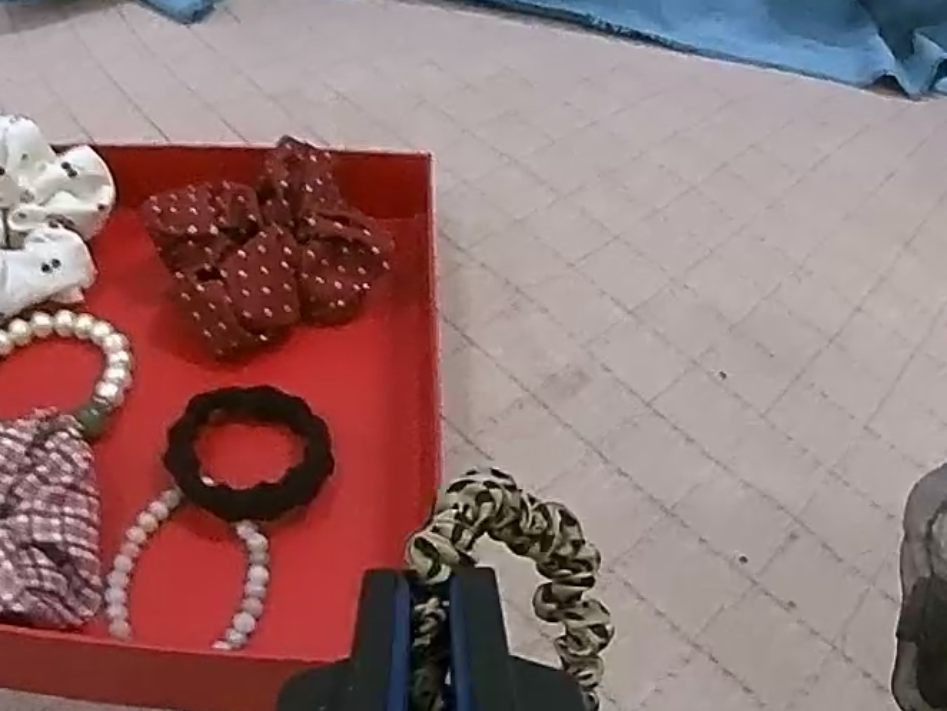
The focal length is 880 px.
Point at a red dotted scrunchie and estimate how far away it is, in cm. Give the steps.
Position in the image: (265, 253)
Endpoints: (172, 291), (362, 210)
Apparent size = sqrt((362 - 172)^2 + (291 - 210)^2) = 207 px
Physical size ≈ 7.9 cm
Distance from the camera = focal length * physical size / apparent size = 880 * 7.9 / 207 = 33.6 cm
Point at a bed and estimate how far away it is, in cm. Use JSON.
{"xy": [724, 295], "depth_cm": 37.0}
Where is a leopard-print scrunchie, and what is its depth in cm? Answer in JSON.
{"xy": [540, 554], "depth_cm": 13.6}
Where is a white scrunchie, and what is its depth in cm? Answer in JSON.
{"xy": [25, 209], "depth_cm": 32.8}
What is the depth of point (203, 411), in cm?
28.5
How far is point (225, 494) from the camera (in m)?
0.256
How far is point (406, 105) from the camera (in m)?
0.470
